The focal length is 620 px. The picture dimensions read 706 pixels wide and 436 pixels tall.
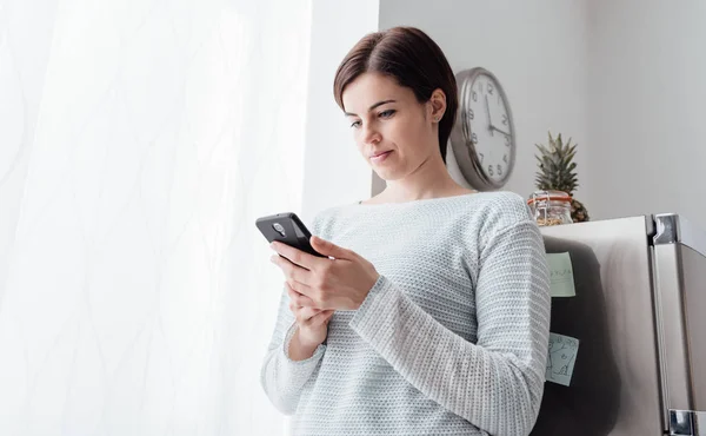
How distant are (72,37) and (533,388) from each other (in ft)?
2.97

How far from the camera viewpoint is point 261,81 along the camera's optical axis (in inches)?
53.8

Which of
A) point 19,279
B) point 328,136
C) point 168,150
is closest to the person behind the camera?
point 19,279

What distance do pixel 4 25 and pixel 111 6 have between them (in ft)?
0.72

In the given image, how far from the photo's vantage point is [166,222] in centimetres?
113

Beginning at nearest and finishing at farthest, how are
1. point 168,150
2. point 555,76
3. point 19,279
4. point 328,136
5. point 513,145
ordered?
1. point 19,279
2. point 168,150
3. point 328,136
4. point 513,145
5. point 555,76

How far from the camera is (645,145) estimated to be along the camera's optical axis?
7.60 feet

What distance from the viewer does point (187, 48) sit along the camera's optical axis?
120cm

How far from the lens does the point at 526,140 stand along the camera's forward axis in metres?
2.05

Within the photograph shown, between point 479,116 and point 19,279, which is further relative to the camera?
point 479,116

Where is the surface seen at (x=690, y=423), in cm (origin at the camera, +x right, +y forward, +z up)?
(53, 98, -32)

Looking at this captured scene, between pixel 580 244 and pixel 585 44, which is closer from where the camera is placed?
pixel 580 244

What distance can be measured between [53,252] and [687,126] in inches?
83.6

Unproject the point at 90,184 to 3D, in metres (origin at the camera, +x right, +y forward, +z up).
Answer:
(-0.43, 1.01, 0.05)

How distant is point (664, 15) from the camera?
237cm

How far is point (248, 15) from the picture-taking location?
53.1 inches

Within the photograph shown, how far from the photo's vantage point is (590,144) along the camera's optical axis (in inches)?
97.2

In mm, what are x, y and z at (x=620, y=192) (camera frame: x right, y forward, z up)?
(1013, 2346, 96)

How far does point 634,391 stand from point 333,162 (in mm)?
792

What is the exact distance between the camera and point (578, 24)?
253 centimetres

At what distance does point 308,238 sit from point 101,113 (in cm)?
48

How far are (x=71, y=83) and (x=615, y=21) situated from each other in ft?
7.28
